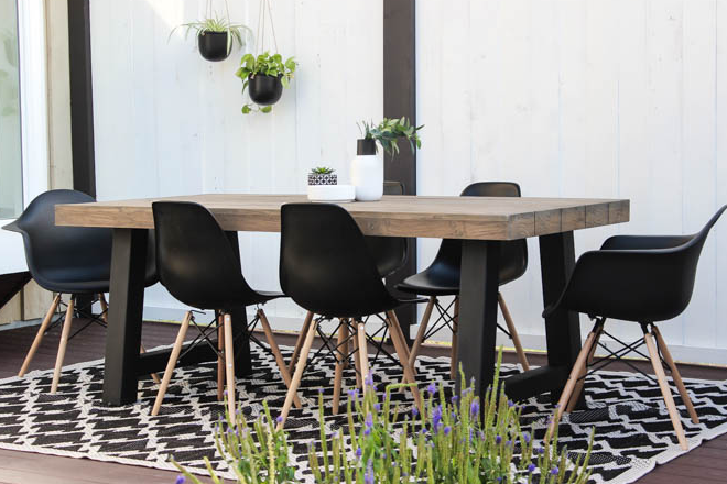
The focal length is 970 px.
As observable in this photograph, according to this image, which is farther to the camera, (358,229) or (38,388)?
(38,388)

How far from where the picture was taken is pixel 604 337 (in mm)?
4928

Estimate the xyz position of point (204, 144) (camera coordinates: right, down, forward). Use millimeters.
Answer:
(-975, -597, 5947)

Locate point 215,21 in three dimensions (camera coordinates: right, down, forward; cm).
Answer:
(-88, -132, 579)

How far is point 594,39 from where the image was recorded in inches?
186

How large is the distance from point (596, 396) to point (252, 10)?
10.3ft

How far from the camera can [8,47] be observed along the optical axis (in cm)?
559

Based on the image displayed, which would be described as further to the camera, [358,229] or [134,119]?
[134,119]

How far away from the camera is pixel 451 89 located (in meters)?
5.12

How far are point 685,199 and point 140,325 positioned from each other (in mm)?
2543

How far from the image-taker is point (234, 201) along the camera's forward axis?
4.07 m

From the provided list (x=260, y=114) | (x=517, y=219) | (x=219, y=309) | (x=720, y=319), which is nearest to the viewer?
(x=517, y=219)

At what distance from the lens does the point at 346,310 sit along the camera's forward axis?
3393mm

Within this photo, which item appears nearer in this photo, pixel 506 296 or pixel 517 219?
pixel 517 219

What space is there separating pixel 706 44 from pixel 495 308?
2055mm

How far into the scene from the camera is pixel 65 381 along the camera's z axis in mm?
4406

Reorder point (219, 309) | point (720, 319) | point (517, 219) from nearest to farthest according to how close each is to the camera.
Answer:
point (517, 219) → point (219, 309) → point (720, 319)

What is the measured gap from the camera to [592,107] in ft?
15.6

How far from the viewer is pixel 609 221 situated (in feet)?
11.7

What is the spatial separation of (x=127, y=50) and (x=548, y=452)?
206 inches

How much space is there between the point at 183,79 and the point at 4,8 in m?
1.09

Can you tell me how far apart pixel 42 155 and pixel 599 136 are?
3.25m

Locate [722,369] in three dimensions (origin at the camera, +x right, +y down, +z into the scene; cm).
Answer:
(166, 59, 449)
